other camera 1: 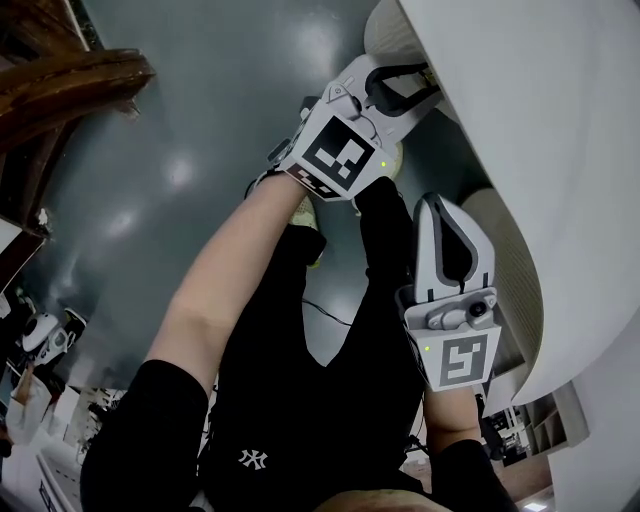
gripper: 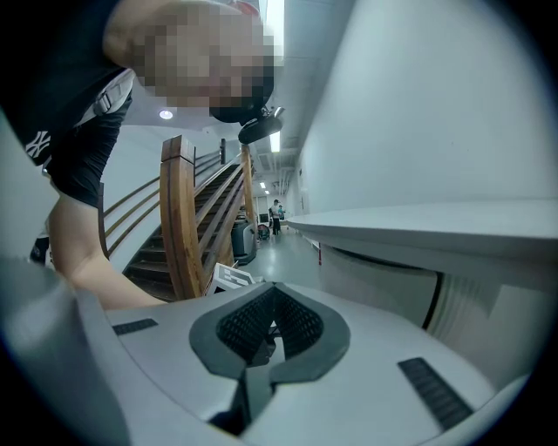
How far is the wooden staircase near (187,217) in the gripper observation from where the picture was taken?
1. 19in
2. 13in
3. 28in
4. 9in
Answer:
3. 28in
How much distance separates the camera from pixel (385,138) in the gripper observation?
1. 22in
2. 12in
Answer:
1. 22in
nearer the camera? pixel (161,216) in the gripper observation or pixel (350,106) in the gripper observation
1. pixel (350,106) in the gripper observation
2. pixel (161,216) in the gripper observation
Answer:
2. pixel (161,216) in the gripper observation
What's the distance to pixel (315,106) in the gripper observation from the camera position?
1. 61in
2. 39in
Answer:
1. 61in
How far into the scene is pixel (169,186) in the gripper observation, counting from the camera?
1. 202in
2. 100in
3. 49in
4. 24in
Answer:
4. 24in
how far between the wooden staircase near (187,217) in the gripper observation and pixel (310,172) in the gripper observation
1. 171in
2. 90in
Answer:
2. 90in
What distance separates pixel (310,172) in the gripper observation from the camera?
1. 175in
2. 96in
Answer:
2. 96in
